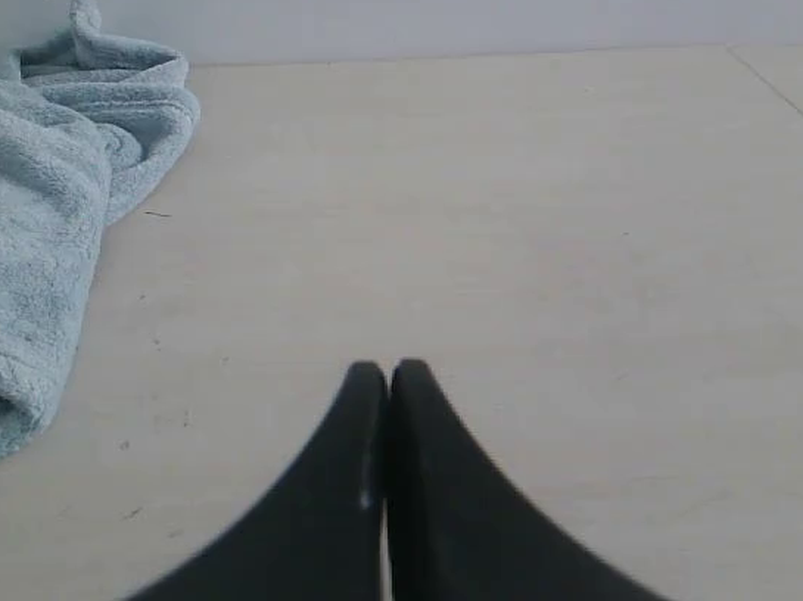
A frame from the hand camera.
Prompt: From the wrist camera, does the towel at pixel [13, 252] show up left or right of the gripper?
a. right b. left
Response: b.

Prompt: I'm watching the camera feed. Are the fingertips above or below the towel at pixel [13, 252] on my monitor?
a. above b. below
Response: b.

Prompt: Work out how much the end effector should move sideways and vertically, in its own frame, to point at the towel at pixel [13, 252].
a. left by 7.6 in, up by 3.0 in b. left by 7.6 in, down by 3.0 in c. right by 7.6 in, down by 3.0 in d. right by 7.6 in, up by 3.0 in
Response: b.

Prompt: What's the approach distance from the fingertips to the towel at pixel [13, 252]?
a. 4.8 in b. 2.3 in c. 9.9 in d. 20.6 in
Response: c.

